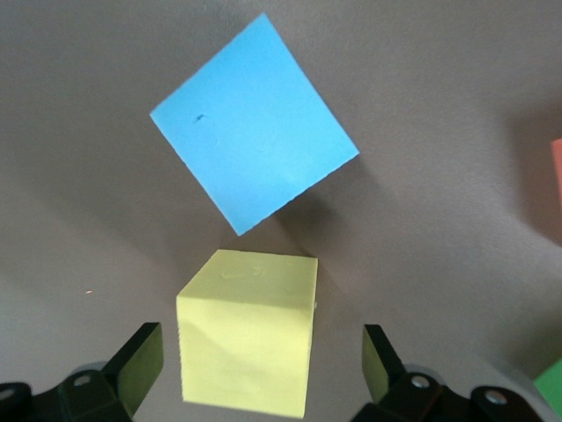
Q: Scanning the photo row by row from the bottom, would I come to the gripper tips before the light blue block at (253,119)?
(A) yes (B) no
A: A
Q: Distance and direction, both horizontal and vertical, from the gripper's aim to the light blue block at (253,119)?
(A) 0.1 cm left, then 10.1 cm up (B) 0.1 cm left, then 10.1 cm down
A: A
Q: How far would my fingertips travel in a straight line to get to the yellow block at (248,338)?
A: 1.2 cm.
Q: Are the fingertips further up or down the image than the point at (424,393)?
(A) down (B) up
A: B
